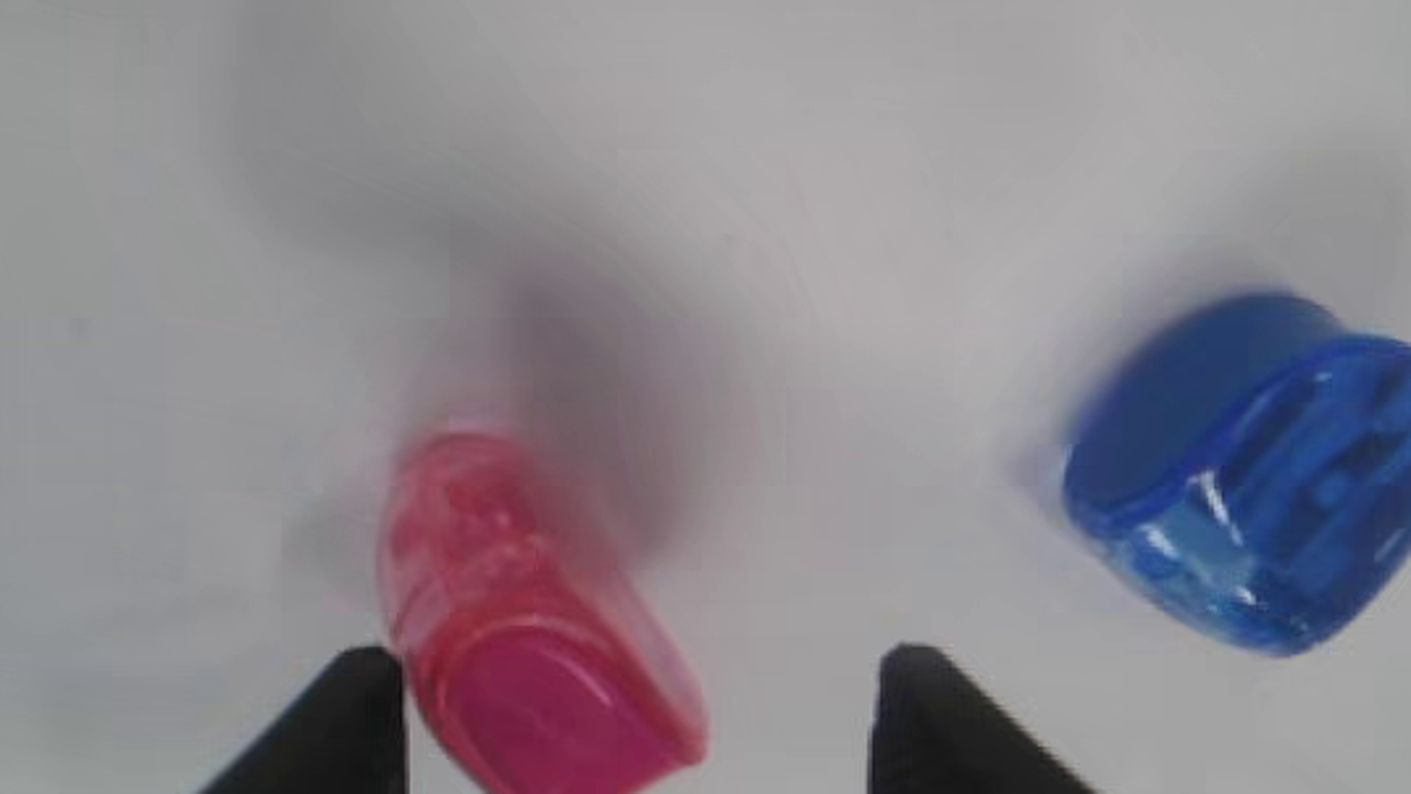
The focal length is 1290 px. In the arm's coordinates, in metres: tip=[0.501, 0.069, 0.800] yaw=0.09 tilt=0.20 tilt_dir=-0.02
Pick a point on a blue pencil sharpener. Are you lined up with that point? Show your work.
Blue pencil sharpener: pixel (1265, 474)
Going straight down, the gripper lands at: (645, 742)
Error right in the picture ≈ 0.074 m
Error up in the picture ≈ 0.012 m
Picture right, in the arm's axes = (cos(yaw), sin(yaw)) = (cos(0.09), sin(0.09)) = (0.996, 0.090)
Picture up, in the arm's axes = (-sin(yaw), cos(yaw)) = (-0.090, 0.996)
Move = error right × picture right + error up × picture up = 0.074 × (0.996, 0.090) + 0.012 × (-0.090, 0.996) = (0.073, 0.019) m
Target = tip + move = (0.501, 0.069) + (0.073, 0.019) = (0.574, 0.088) m
Length of the move = √(0.073² + 0.019²) = 0.075 m
Lined up (within 0.02 m)? 0.075 ≥ 0.02, so no
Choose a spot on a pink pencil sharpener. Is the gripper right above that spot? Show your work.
Pink pencil sharpener: pixel (526, 677)
Going straight down, the gripper lands at: (645, 742)
Error right in the picture ≈ -0.011 m
Error up in the picture ≈ 0.009 m
Picture right, in the arm's axes = (cos(yaw), sin(yaw)) = (cos(0.09), sin(0.09)) = (0.996, 0.090)
Picture up, in the arm's axes = (-sin(yaw), cos(yaw)) = (-0.090, 0.996)
Move = error right × picture right + error up × picture up = -0.011 × (0.996, 0.090) + 0.009 × (-0.090, 0.996) = (-0.012, 0.008) m
Target = tip + move = (0.501, 0.069) + (-0.012, 0.008) = (0.489, 0.077) m
Length of the move = √((-0.012)² + 0.008²) = 0.014 m
Lined up (within 0.02 m)? 0.014 < 0.02, so yes
